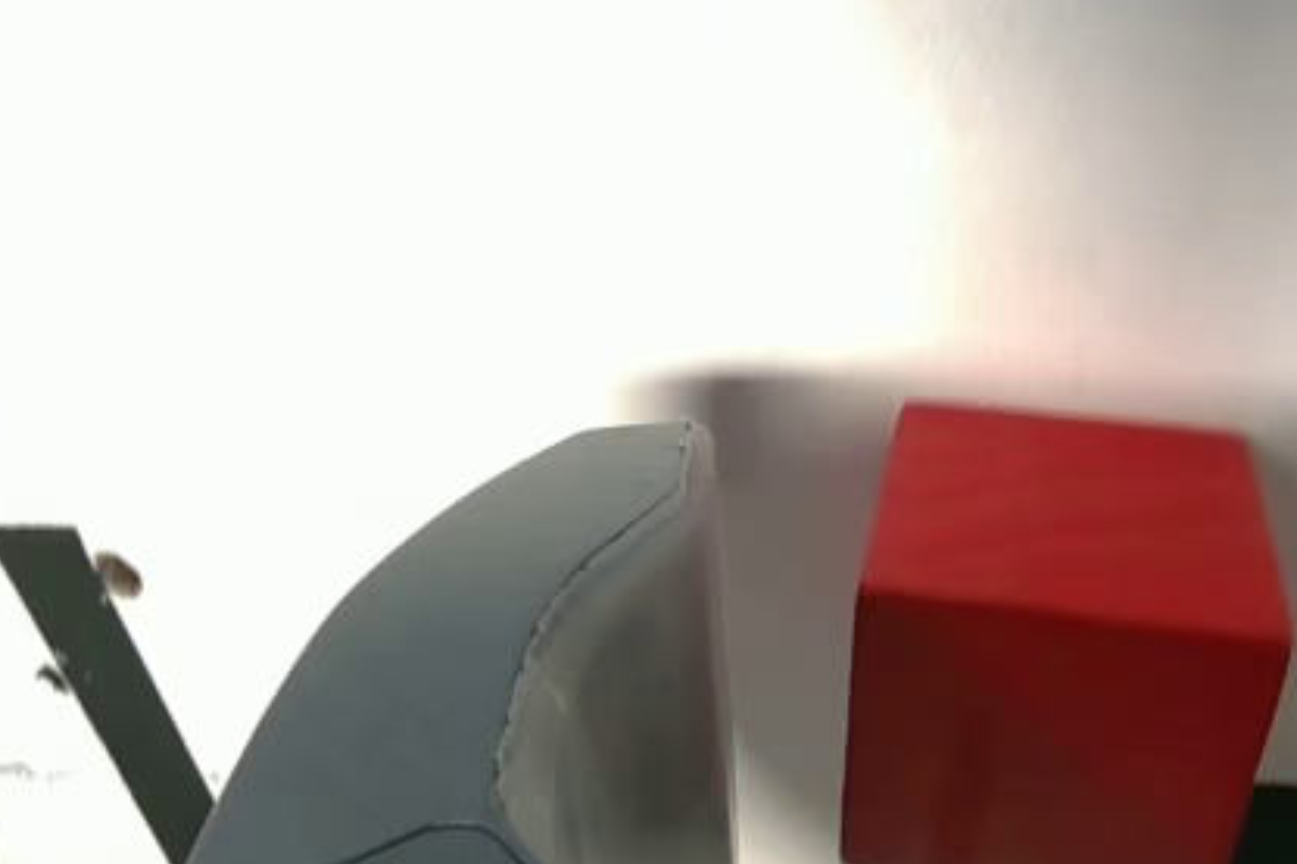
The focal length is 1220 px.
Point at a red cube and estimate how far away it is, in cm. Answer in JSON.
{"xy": [1074, 637], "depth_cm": 11.1}
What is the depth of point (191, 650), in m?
0.208
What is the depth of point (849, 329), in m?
0.145
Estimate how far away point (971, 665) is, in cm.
11.6
